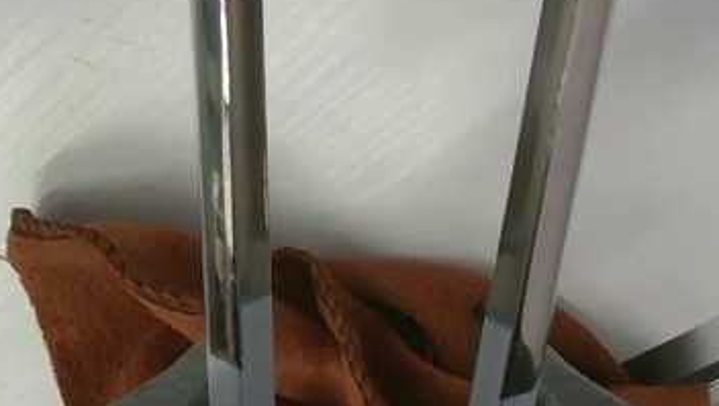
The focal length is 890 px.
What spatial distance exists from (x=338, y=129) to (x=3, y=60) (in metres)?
0.077

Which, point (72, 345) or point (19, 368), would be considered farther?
point (19, 368)

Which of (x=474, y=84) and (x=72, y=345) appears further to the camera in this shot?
(x=72, y=345)

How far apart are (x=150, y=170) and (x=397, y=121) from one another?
62 mm

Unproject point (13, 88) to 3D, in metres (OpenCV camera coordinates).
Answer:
(-0.080, -0.026, 0.205)

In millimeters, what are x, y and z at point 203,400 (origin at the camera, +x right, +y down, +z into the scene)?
(-17, 22, 98)

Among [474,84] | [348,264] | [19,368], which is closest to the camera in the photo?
[474,84]

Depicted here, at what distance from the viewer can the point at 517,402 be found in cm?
9.6

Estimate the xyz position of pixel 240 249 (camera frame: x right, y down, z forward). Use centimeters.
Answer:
(-1.1, 0.5, 8.5)

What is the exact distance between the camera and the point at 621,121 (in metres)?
0.203

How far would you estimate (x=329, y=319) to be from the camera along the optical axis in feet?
0.693

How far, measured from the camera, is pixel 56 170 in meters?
0.219

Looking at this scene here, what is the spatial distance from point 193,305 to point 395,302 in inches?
2.03

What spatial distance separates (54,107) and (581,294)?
0.466 ft

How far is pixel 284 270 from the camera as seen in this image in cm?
21.7

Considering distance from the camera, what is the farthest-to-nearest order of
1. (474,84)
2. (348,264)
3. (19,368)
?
(19,368), (348,264), (474,84)

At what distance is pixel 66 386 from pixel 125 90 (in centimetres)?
8.7

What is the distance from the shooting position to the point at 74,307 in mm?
234

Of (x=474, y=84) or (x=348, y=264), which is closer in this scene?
(x=474, y=84)

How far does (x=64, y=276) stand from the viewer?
0.223m

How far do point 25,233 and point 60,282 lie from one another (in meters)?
0.021

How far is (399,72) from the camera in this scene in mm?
198

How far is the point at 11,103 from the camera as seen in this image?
208mm
